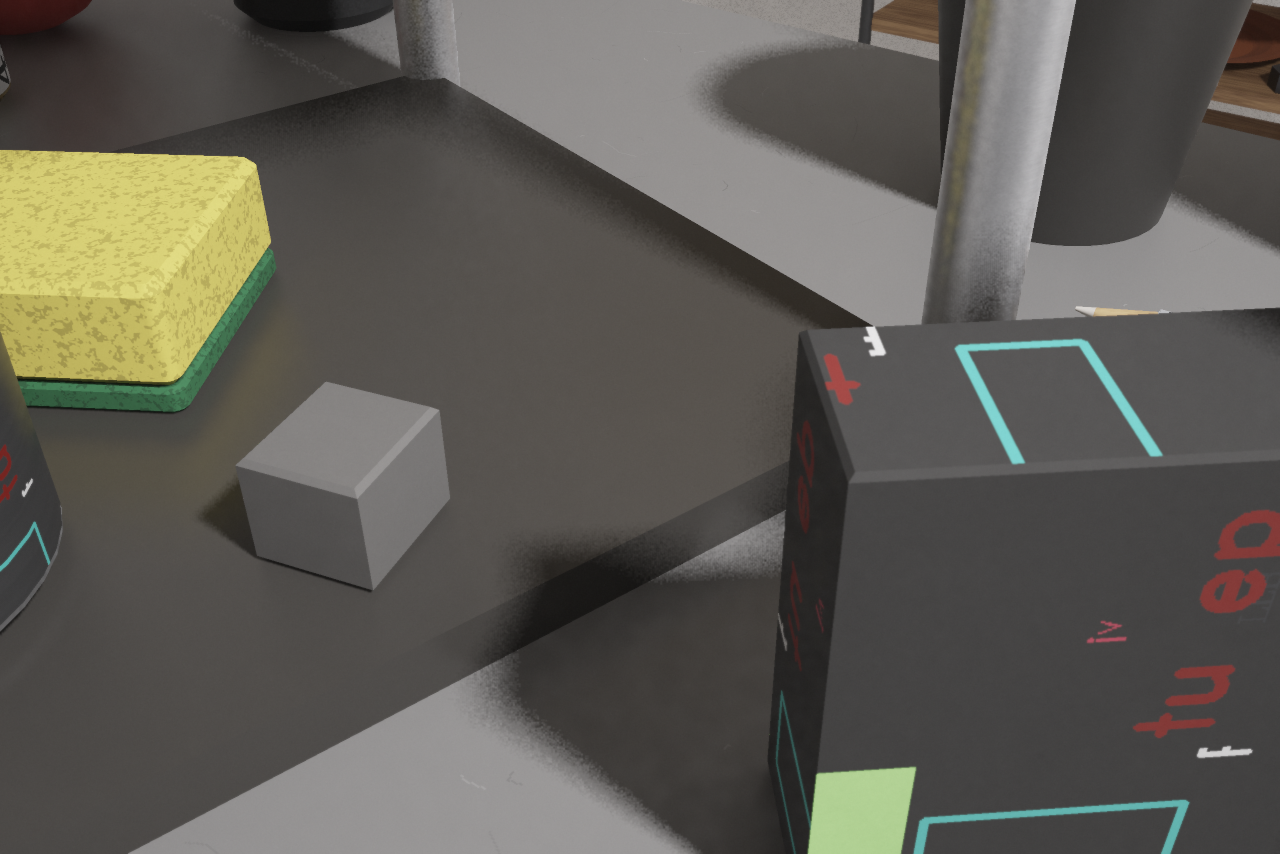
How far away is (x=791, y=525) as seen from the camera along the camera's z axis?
0.550 ft

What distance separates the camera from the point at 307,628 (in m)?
0.21

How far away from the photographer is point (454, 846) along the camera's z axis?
7.47 inches

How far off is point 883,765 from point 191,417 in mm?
160

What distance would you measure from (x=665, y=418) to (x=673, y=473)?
0.69 inches

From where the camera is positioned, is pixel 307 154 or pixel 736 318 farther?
pixel 307 154

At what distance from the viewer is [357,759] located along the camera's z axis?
0.20m

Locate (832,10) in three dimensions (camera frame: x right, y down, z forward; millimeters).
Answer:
(418, -904, 2826)

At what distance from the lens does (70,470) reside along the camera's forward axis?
244mm

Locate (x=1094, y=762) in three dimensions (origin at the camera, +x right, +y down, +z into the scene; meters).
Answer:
(0.056, 0.042, 0.161)

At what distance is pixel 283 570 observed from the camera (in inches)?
8.68

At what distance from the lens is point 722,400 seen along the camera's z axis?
260 mm

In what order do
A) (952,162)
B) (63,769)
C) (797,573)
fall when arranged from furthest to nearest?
1. (952,162)
2. (63,769)
3. (797,573)

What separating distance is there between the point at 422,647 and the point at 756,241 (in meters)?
0.17

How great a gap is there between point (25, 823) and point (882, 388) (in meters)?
0.13

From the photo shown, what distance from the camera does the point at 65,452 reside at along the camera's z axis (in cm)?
24.8

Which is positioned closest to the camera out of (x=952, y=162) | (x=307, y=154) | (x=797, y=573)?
(x=797, y=573)

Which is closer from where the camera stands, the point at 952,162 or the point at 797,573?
the point at 797,573

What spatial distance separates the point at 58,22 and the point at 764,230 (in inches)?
11.30

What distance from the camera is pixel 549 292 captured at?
0.30 metres

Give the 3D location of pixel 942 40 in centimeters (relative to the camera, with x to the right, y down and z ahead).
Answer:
(7.7, -9.9, 33.2)

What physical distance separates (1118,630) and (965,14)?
0.395 feet
